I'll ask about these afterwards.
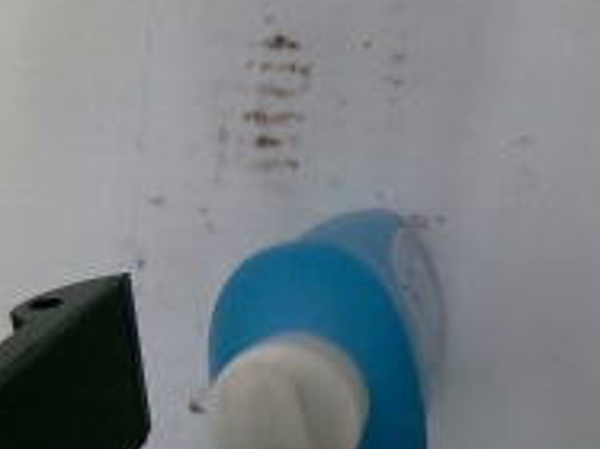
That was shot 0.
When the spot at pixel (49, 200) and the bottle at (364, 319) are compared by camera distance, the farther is the spot at pixel (49, 200).
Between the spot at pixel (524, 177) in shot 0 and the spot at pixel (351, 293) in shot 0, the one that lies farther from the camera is the spot at pixel (524, 177) in shot 0.
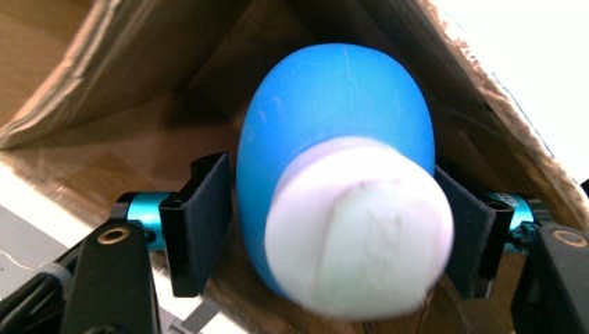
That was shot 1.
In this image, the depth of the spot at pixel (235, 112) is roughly 23.4 centimetres.
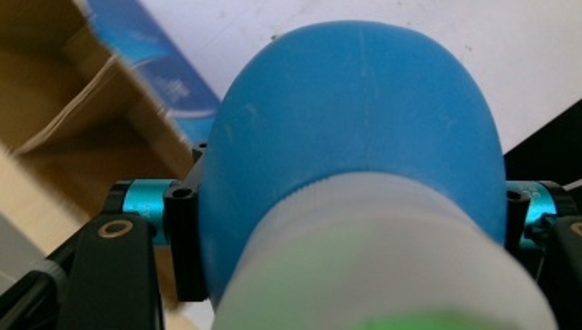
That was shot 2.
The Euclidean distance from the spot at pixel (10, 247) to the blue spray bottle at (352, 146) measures 157.2 centimetres.
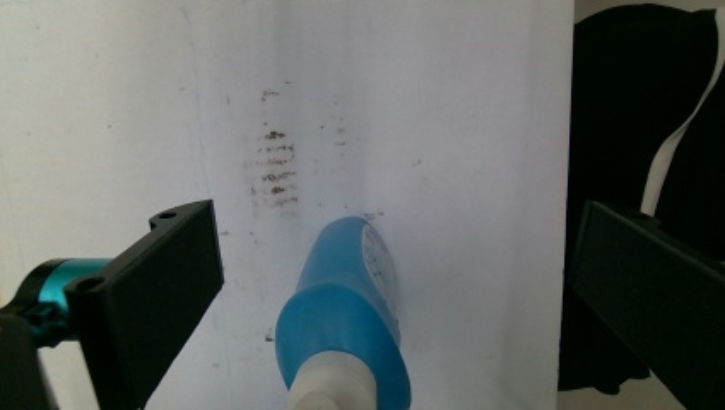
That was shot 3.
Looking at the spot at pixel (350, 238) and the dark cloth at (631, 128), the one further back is the dark cloth at (631, 128).
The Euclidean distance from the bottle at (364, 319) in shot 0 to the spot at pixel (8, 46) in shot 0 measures 28.0 centimetres.
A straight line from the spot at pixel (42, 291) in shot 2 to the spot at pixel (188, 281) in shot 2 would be 3.6 centimetres long.
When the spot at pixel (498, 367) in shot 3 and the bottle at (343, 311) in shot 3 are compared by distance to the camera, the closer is the bottle at (343, 311) in shot 3.
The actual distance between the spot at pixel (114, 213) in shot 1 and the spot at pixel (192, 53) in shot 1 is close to 11.7 centimetres.
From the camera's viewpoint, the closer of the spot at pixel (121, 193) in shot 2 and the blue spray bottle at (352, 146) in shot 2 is the blue spray bottle at (352, 146) in shot 2.
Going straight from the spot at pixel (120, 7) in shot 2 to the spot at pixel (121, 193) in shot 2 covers 24.0 centimetres.
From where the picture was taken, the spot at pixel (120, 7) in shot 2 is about 28.5 centimetres away.
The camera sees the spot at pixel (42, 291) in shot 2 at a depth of 7.9 centimetres.
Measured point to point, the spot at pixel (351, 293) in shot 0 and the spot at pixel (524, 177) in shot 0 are 17.9 centimetres apart.
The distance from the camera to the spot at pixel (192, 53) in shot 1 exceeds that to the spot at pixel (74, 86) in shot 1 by 9.0 centimetres.
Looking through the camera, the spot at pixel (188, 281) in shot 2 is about 10.4 centimetres away.
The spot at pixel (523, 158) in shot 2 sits 49.7 centimetres from the camera.
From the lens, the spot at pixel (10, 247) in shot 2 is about 126.9 centimetres away.
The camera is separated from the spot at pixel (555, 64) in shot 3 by 29.5 centimetres.
